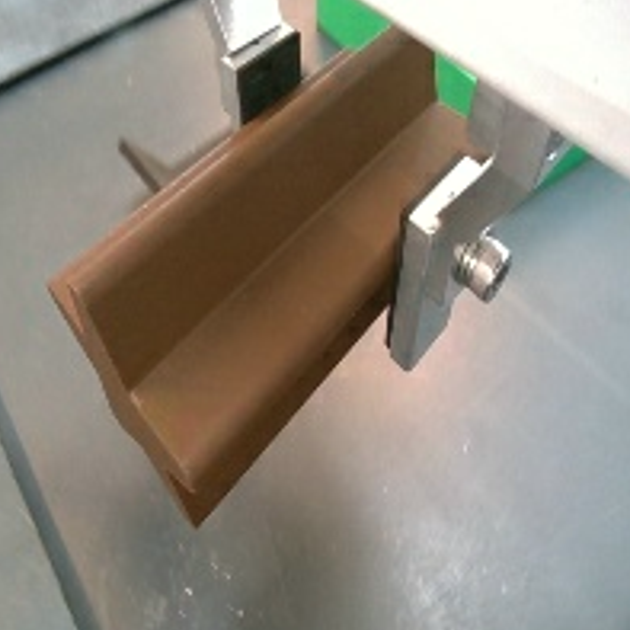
The spot at pixel (196, 228) — depth (centimetres)? -> 10.3
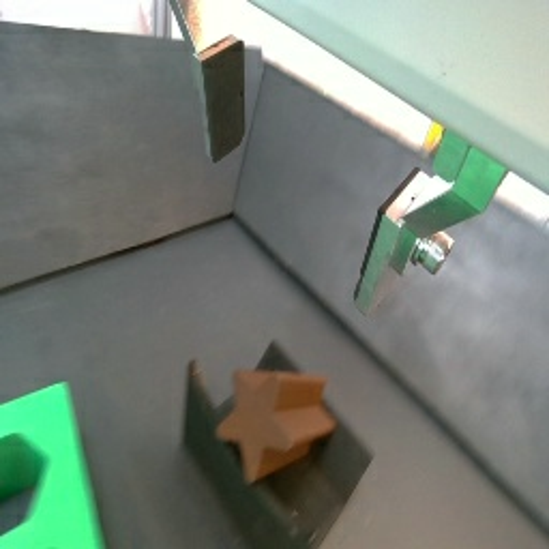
The dark fixture @ (322, 498) — depth (centimetres)? -> 27.5
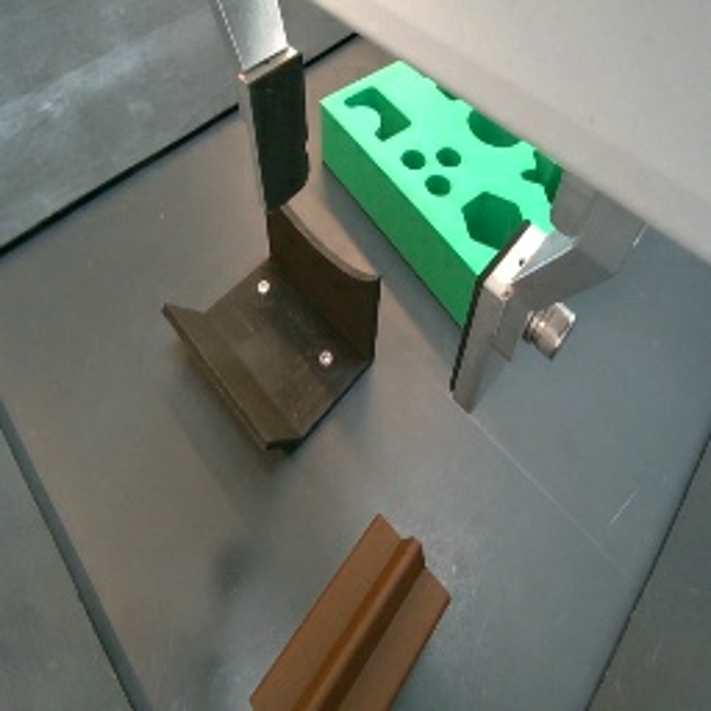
The dark L-shaped fixture @ (281, 348) — depth (centimetres)? -> 33.9
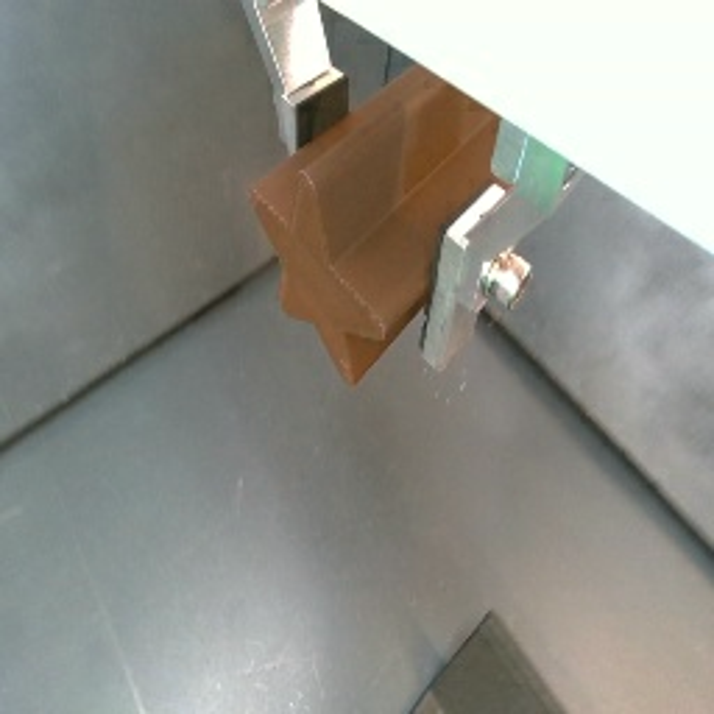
The star @ (363, 238) — depth (centimetres)? -> 12.0
